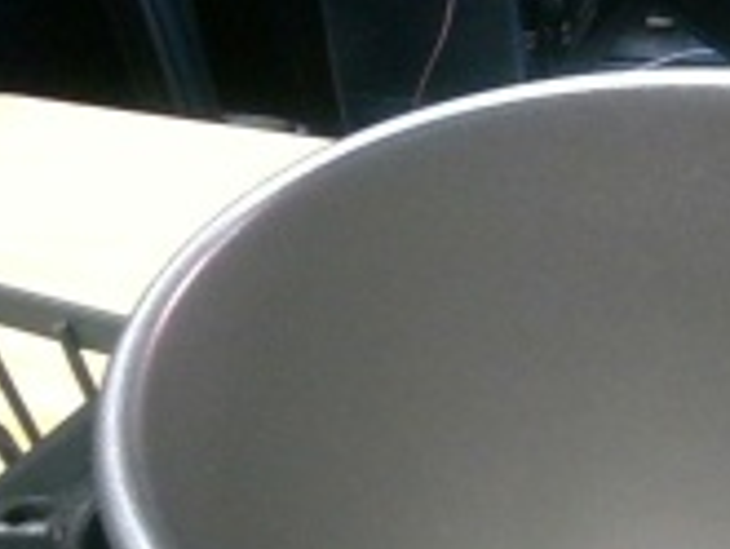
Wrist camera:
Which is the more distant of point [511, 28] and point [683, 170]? point [511, 28]
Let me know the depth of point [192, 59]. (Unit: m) 1.50 metres
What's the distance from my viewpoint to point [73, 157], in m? 0.51 metres
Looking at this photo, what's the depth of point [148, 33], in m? 1.44 metres
